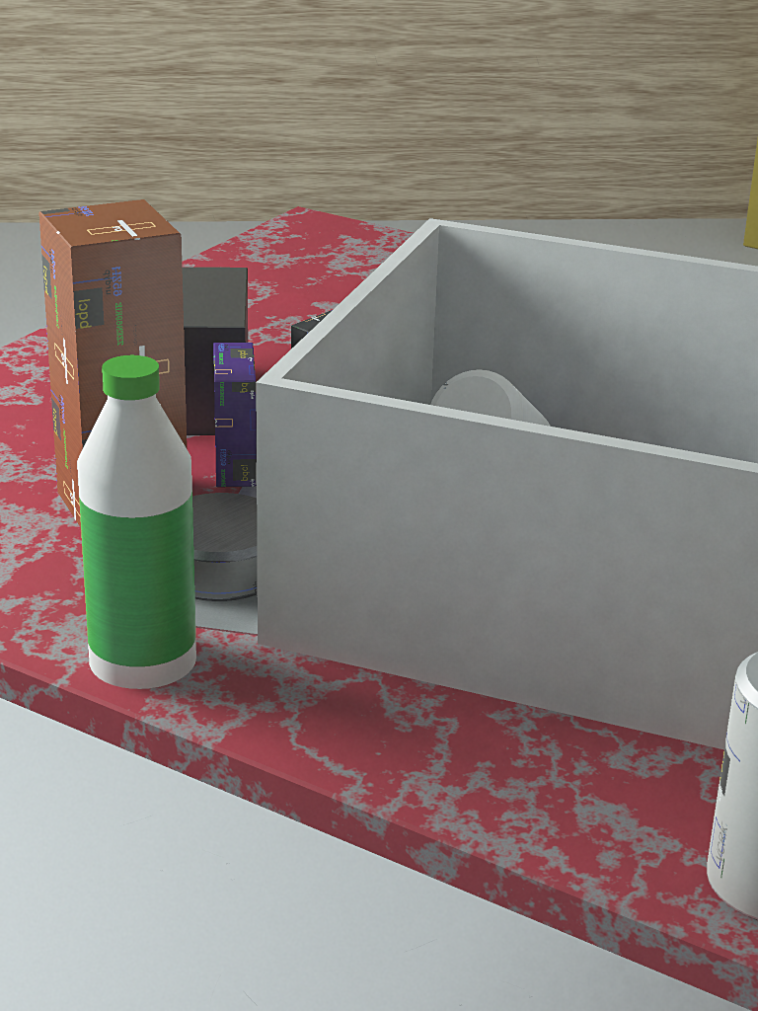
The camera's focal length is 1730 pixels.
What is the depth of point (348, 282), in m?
1.555
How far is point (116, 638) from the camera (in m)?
0.970
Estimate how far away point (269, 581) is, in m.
1.005
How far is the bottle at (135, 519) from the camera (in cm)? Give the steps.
Actual span ≈ 19.2 cm
Endpoints: (130, 355), (142, 689)
Span in the image = √((142 − 130)² + (689 − 355)²) = 334 px
Depth = focal length × actual span / span in the image = 1730 × 19.2 / 334 = 99.4 cm
